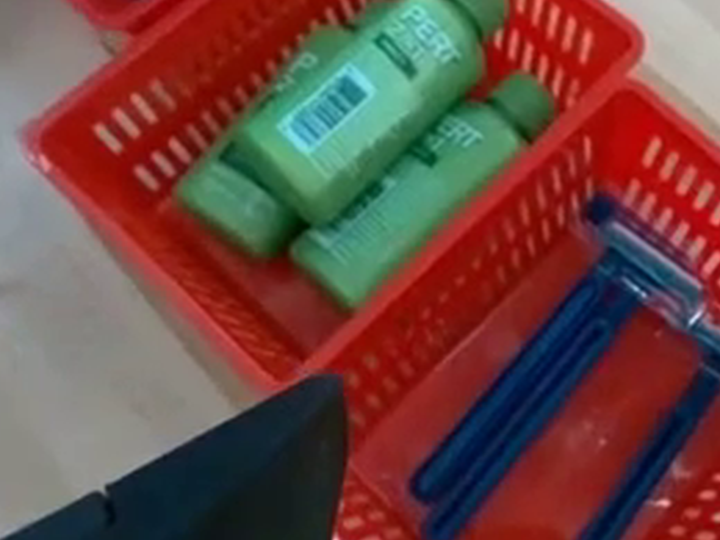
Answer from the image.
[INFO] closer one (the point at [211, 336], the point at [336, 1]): point at [211, 336]
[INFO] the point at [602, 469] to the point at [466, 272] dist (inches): 3
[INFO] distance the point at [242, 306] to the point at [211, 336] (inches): 2
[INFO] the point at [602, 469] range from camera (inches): 11
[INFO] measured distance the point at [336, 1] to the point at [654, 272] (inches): 6
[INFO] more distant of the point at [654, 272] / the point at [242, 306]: point at [242, 306]
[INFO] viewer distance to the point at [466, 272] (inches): 11
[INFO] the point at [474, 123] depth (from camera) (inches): 11
